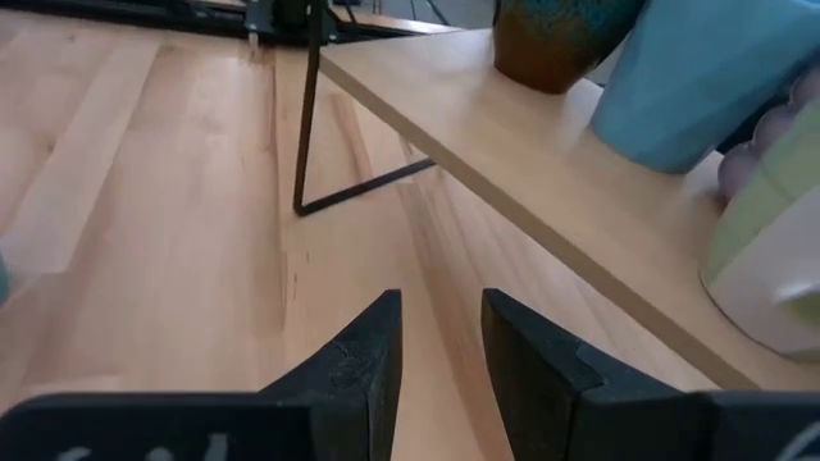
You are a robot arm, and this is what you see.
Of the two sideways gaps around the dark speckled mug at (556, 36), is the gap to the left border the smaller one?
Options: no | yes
no
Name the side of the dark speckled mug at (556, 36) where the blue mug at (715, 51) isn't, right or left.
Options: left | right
left
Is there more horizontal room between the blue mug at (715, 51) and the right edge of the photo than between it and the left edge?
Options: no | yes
no
